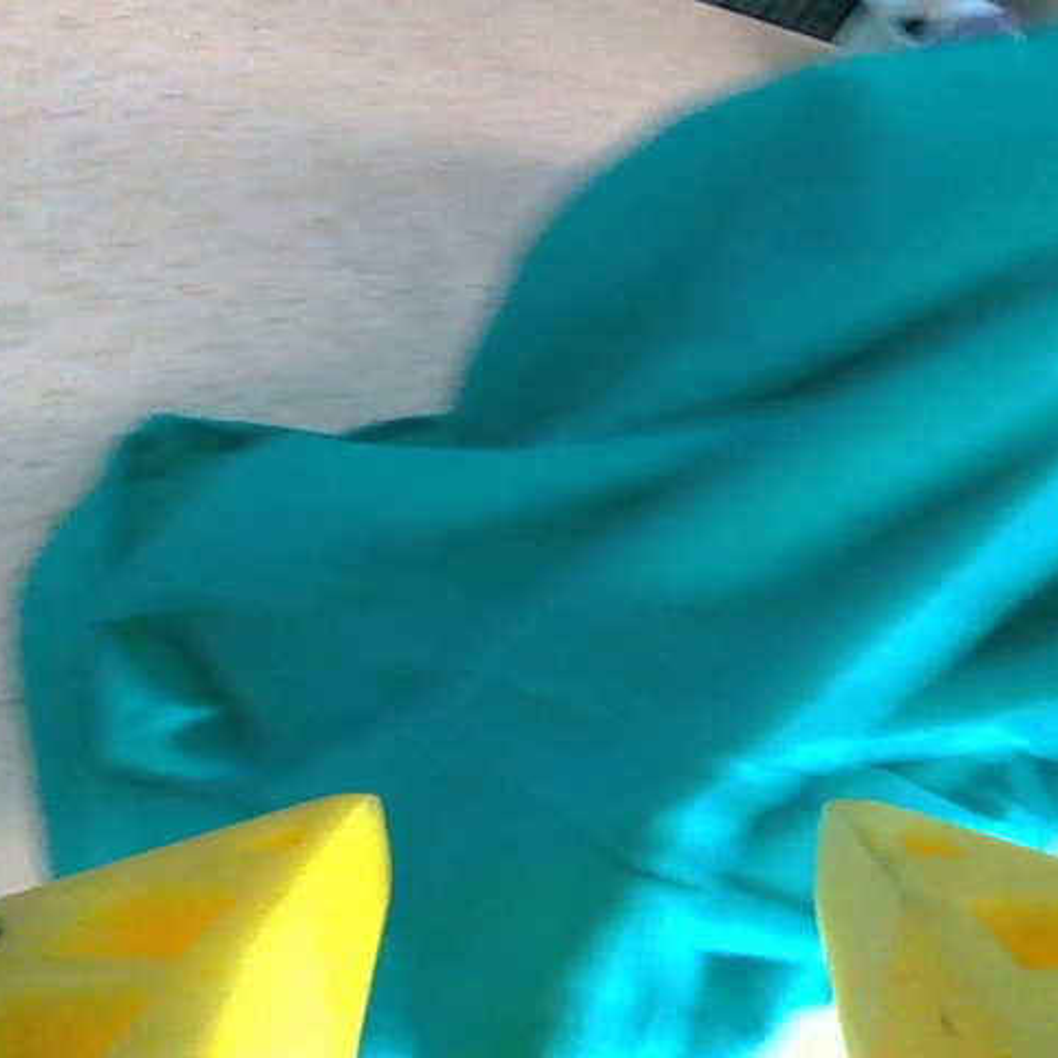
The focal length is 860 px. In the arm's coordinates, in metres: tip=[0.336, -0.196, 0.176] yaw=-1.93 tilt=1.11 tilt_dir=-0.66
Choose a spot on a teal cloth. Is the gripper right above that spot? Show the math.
Teal cloth: at (732, 556)
Spot straight below the gripper: (270, 961)
Error right in the image ~ 0.020 m
Error up in the image ~ 0.041 m
Image right, in the arm's axes = (cos(yaw), sin(yaw)) = (cos(-1.93), sin(-1.93)) = (-0.352, -0.936)
Image up, in the arm's axes = (-sin(yaw), cos(yaw)) = (0.936, -0.352)
Move = error right * image right + error up * image up = 0.020 * (-0.352, -0.936) + 0.041 * (0.936, -0.352) = (0.031, -0.033) m
Target = tip + move = (0.336, -0.196) + (0.031, -0.033) = (0.367, -0.229) m
Length of the move = sqrt(0.031**2 + (-0.033)**2) = 0.045 m
Lined up (within 0.02 m)? 0.045 >= 0.02, so no
